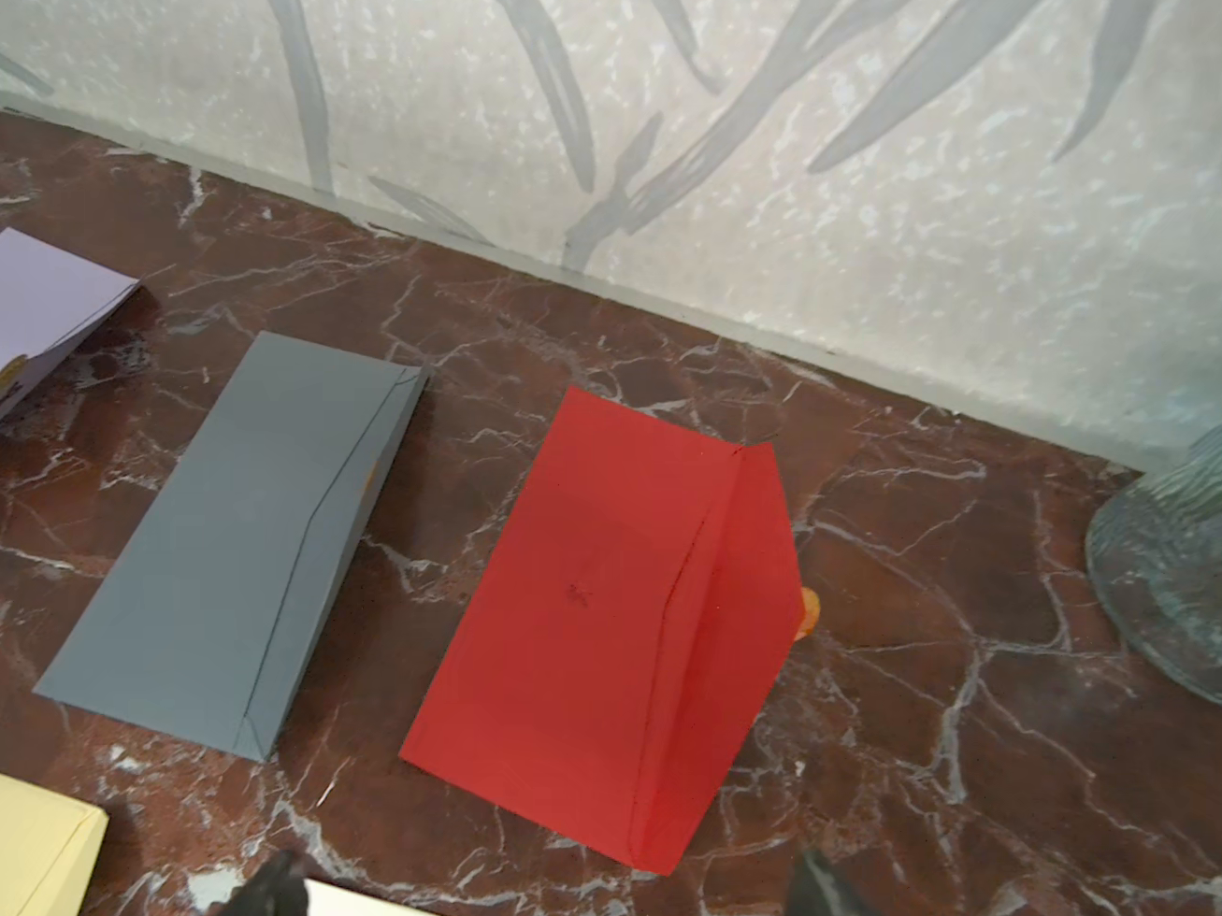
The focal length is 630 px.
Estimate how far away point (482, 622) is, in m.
0.310
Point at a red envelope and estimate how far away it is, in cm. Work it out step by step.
Pixel: (603, 682)
Endpoints: (538, 822), (716, 439)
Apparent span = √((716 − 538)² + (822 − 439)²) = 422 px
True span ≈ 21.8 cm
Distance from the camera = focal length × true span / apparent span = 630 × 21.8 / 422 = 32.5 cm
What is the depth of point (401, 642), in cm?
30.4
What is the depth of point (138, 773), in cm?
27.0
